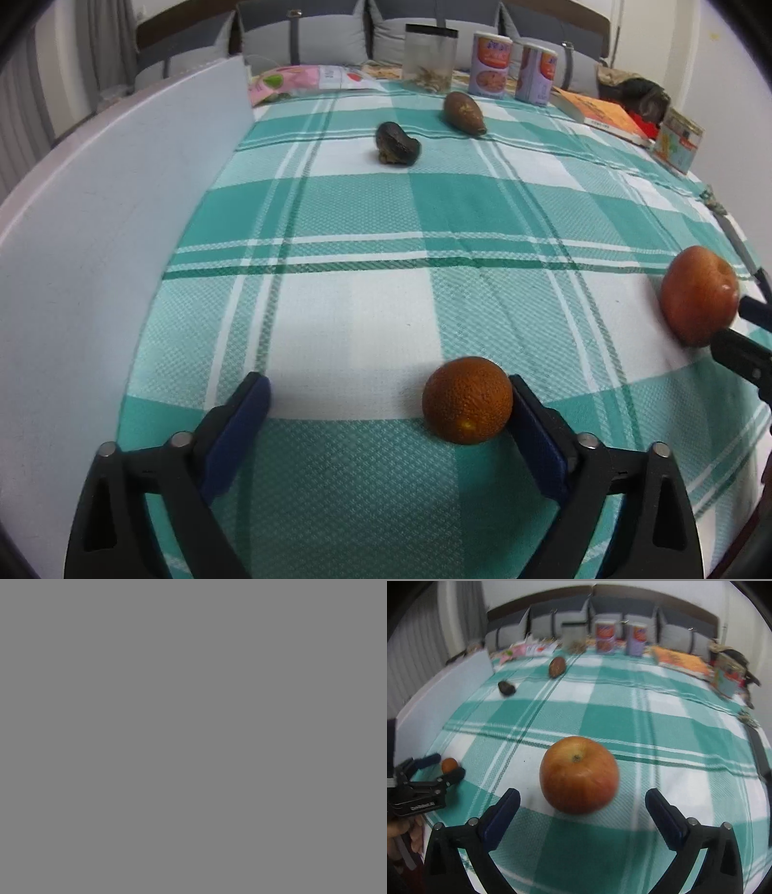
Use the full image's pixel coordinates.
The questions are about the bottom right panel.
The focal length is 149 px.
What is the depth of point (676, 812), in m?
0.07
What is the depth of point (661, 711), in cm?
21.7
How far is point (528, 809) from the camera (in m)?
0.13
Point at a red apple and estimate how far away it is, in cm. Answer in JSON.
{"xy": [578, 774], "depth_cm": 9.6}
